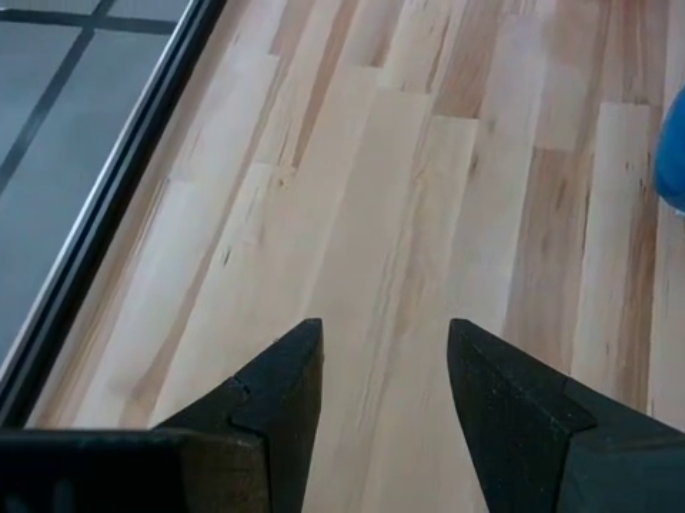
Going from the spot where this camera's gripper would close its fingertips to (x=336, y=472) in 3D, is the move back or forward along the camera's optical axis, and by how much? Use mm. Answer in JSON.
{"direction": "forward", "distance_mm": 180}

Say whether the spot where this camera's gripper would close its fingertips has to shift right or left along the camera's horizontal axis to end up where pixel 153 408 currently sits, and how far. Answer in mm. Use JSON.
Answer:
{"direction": "left", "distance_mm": 146}

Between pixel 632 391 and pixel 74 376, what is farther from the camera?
pixel 74 376

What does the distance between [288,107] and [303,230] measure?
12.2 centimetres

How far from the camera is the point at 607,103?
35.3cm

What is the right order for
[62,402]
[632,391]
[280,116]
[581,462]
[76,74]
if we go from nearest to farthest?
1. [581,462]
2. [632,391]
3. [62,402]
4. [280,116]
5. [76,74]

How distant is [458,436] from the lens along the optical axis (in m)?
0.28

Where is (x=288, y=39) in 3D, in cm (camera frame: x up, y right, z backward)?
(20.7, -5.1, -44.1)

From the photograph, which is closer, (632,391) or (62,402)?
(632,391)

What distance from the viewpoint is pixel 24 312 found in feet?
4.62

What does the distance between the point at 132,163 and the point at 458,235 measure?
284 millimetres

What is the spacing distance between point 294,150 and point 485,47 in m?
0.19

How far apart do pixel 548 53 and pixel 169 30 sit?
5.750 ft

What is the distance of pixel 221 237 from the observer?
37.1 cm

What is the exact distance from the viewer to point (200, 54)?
453mm

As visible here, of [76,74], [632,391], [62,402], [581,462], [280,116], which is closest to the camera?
[581,462]

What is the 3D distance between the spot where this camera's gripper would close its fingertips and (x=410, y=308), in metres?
0.21

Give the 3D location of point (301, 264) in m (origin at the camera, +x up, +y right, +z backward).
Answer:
(-0.006, -0.031, -0.349)

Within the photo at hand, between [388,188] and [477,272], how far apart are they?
0.10 m

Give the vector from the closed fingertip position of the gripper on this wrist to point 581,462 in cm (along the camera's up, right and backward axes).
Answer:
(-0.6, 1.8, 5.2)

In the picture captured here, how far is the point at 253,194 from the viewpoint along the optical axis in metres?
0.38

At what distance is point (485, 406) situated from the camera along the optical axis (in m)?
0.08

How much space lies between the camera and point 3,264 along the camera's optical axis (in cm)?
149.3

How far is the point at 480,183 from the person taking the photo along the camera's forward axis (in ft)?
1.14

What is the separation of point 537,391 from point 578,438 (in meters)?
0.01

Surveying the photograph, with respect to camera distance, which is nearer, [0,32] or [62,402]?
[62,402]

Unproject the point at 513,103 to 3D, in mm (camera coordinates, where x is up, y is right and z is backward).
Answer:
(123, 137, -369)
